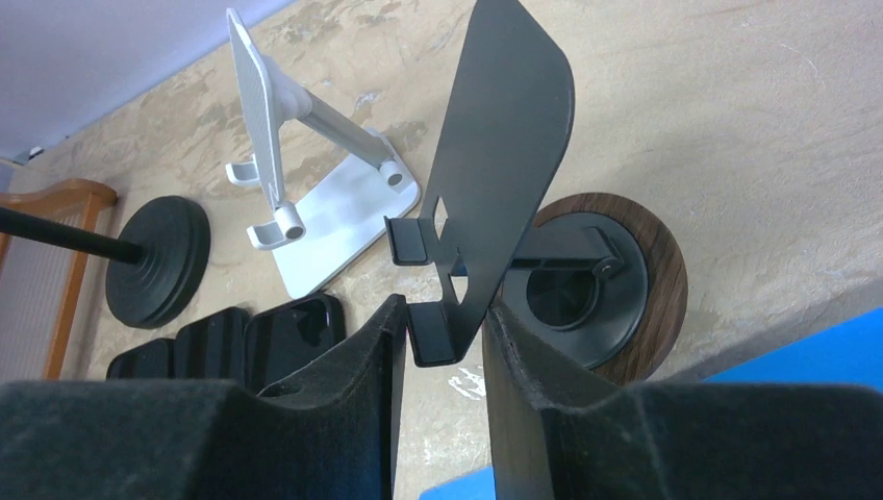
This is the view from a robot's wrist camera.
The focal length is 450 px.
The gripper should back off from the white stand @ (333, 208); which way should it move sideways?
right
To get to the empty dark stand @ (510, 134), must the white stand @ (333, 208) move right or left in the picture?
right
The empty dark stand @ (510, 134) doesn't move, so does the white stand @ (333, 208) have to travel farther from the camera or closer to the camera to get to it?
closer
